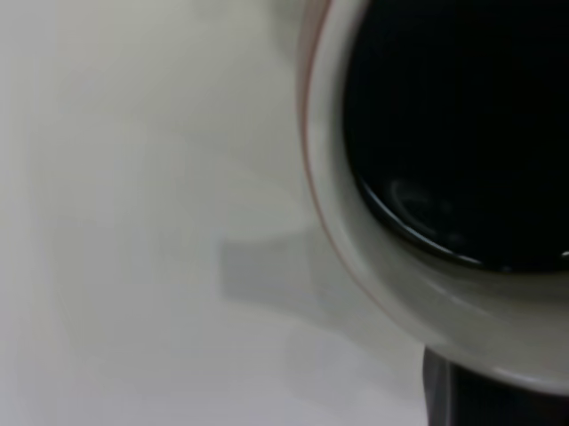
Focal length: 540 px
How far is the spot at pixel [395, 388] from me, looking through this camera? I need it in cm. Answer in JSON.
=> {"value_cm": 20.9}
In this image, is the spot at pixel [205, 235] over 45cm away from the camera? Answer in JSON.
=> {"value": false}
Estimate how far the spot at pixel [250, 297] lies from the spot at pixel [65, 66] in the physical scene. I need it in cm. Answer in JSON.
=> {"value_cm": 10.3}
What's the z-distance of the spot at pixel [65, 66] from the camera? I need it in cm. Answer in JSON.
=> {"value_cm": 18.3}
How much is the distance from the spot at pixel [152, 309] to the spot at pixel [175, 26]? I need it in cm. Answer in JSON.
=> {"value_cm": 10.6}
